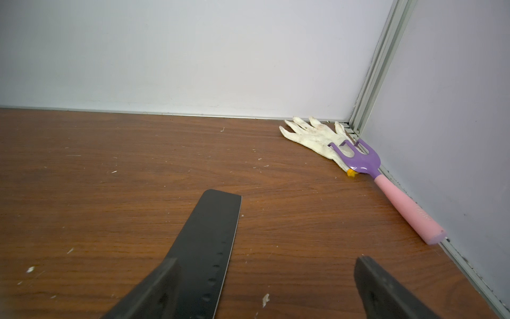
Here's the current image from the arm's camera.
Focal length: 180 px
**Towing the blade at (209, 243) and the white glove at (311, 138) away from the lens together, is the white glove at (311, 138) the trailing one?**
no

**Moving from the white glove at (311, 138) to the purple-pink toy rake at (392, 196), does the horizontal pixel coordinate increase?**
yes

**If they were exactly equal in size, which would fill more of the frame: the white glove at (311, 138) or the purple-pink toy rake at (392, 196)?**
the purple-pink toy rake

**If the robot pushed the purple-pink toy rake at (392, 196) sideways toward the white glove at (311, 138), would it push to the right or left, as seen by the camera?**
left

